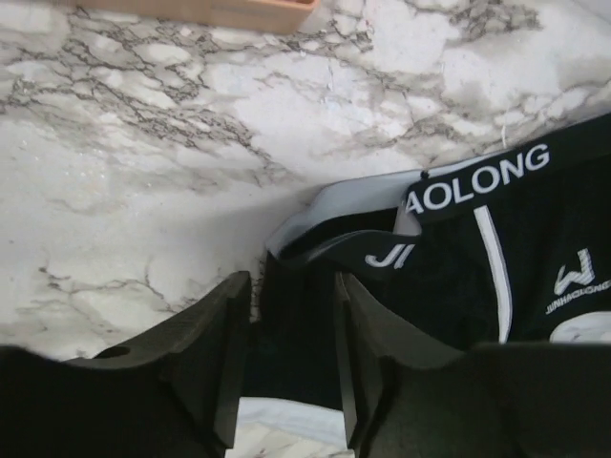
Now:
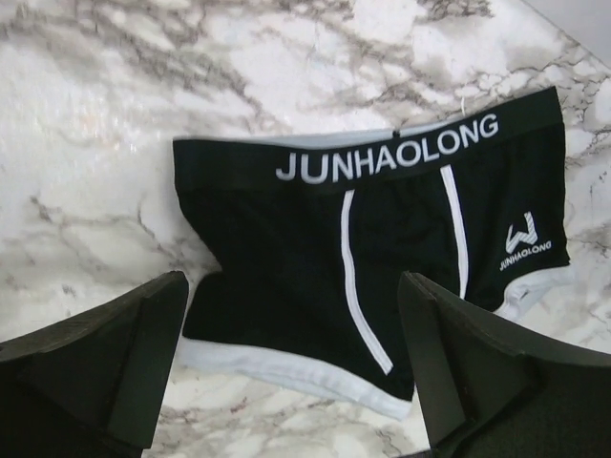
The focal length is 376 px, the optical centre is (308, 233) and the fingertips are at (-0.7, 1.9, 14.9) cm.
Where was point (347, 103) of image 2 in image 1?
[366, 145]
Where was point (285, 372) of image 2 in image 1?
[303, 423]
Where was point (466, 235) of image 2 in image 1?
[508, 278]
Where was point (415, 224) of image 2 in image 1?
[446, 272]
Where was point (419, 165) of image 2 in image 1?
[450, 207]
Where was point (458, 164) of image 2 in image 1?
[497, 203]
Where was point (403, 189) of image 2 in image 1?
[430, 235]
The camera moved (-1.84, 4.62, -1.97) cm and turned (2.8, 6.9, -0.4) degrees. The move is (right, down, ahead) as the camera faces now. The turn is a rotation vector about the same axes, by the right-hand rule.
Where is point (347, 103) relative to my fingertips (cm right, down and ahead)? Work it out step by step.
Same point in image 1: (366, 145)
Lens distortion: small
Without the rotation = (366, 145) rotated by (-2.8, -6.9, 0.4) degrees = (320, 165)
Parallax in y = 165 - 103 = 62 px
Pixels from centre = 165 - 233 = -68 px
Depth = (focal length · move down - pixels from centre · move ahead) / parallax = (376 · 4.62 - (-68) · (-1.97)) / 62 = (1737.12 - 133.96) / 62 = 1603.16 / 62 = 25.9 cm
Right of the camera = (x - centre x) · depth / focal length = (347 - 308) · 25.9 / 376 = 2.7 cm
Down from the camera = (y - centre y) · depth / focal length = (103 - 233) · 25.9 / 376 = -9.0 cm
From the fingertips = (right, down, depth) - fingertips = (2.7, -9.0, 25.9) - (-0.7, 1.9, 14.9) = (3.4, -10.9, 11.0) cm
If I closed now, would that point be between the fingertips? no
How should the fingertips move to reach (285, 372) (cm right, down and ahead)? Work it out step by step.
Same point in image 1: (303, 423)
Lens distortion: small
Without the rotation = (303, 423) rotated by (-2.8, -6.9, 0.4) degrees = (255, 448)
Parallax in y = 448 - 372 = 76 px
Pixels from centre = 448 - 233 = 215 px
Depth = (focal length · move down - pixels from centre · move ahead) / parallax = (376 · 4.62 - 215 · (-1.97)) / 76 = (1737.12 - (-423.55)) / 76 = 2160.67 / 76 = 28.4 cm
Right of the camera = (x - centre x) · depth / focal length = (285 - 308) · 28.4 / 376 = -1.7 cm
Down from the camera = (y - centre y) · depth / focal length = (372 - 233) · 28.4 / 376 = 10.5 cm
From the fingertips = (right, down, depth) - fingertips = (-1.7, 10.5, 28.4) - (-0.7, 1.9, 14.9) = (-1.0, 8.6, 13.5) cm
If I closed now, would that point be between the fingertips? no
